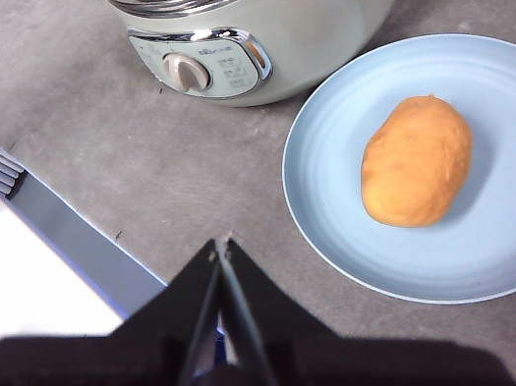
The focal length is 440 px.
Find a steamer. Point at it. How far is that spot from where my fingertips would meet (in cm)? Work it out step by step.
Where the fingertips would meet: pixel (220, 249), depth ≈ 13.4 cm
Steamer: pixel (292, 28), depth ≈ 31.4 cm
Ahead = object depth − fingertip depth = 31.4 − 13.4 = 18.0 cm
Right of the fingertips ≈ 5.0 cm
Down from the fingertips ≈ -12.2 cm
Straight-line distance = √(ahead² + right² + down²) = √(18.0² + 5.0² + (-12.2)²) = 22.3 cm
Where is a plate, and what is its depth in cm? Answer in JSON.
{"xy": [331, 177], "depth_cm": 34.4}
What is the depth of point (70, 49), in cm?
58.4
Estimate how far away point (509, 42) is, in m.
0.339
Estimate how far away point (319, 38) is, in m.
0.329
